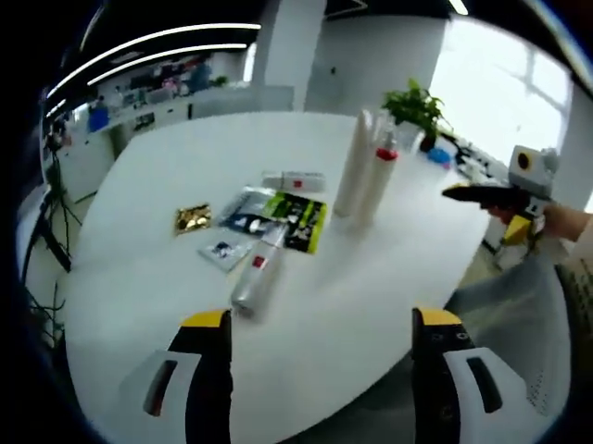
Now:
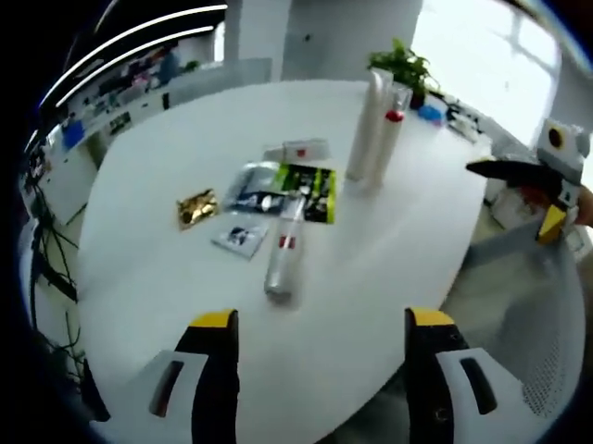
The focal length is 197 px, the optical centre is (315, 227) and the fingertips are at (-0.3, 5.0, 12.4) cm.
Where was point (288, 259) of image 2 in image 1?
[260, 278]
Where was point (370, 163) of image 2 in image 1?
[358, 200]
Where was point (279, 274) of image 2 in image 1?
[249, 290]
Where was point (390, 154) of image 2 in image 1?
[381, 193]
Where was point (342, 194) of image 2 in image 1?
[328, 228]
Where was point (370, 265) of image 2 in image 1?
[342, 298]
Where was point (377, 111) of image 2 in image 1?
[366, 148]
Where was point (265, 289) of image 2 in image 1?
[232, 301]
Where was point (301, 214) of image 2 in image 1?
[282, 240]
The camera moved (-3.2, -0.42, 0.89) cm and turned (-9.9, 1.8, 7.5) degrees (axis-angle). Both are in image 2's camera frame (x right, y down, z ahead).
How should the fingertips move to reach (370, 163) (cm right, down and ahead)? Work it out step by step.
In image 1: (358, 200)
Lens distortion: too large to triangulate
Depth by eye ≈ 25.2 cm
Right of the camera ≈ 7.5 cm
Down from the camera ≈ -8.8 cm
From the fingertips = (right, down, depth) − fingertips = (7.5, -8.8, 25.2) − (-0.3, 5.0, 12.4) = (7.8, -13.8, 12.8) cm
Between the fingers? no
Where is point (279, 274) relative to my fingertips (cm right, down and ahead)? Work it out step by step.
In image 1: (249, 290)
Lens distortion: too large to triangulate
Depth by eye ≈ 17.2 cm
Right of the camera = (x − centre x) × depth ÷ focal length = (279 − 315) × 17.2 ÷ 197 = -3.1 cm
Down from the camera = (y − centre y) × depth ÷ focal length = (274 − 227) × 17.2 ÷ 197 = 4.1 cm
From the fingertips = (right, down, depth) − fingertips = (-3.1, 4.1, 17.2) − (-0.3, 5.0, 12.4) = (-2.8, -0.9, 4.8) cm
Between the fingers? no
